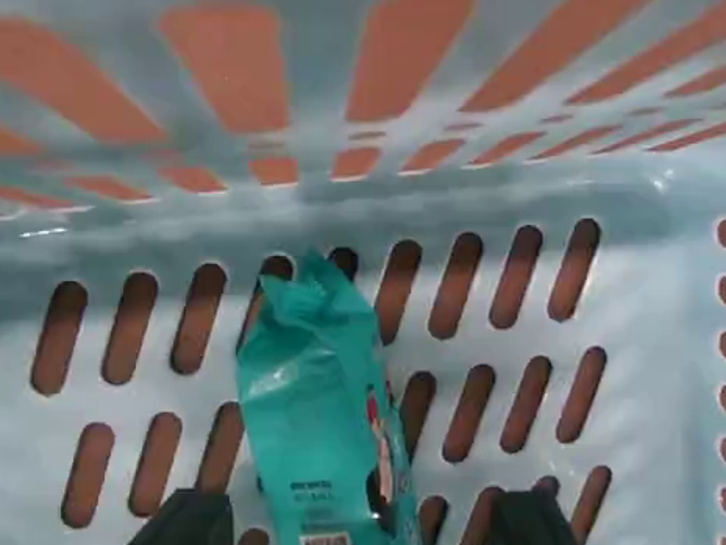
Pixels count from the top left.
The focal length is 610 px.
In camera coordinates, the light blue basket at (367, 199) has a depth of 20.3 centimetres.
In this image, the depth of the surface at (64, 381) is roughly 19.9 centimetres.
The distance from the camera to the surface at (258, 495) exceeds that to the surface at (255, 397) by 4.4 centimetres.
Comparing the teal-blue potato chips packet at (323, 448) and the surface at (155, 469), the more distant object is the surface at (155, 469).
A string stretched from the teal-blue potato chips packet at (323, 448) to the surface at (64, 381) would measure 9.4 centimetres.
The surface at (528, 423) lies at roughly 21.8 centimetres from the camera.
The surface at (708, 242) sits 19.8 centimetres from the camera.
